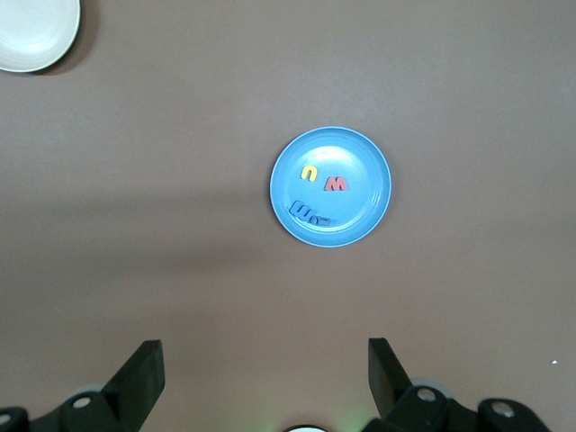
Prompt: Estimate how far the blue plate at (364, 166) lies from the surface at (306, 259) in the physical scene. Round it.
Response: Approximately 0.19 meters.

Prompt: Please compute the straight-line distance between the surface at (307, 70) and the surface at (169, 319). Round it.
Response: Approximately 0.49 meters.

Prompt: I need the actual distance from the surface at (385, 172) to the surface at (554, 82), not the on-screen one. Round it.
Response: Approximately 0.31 meters.

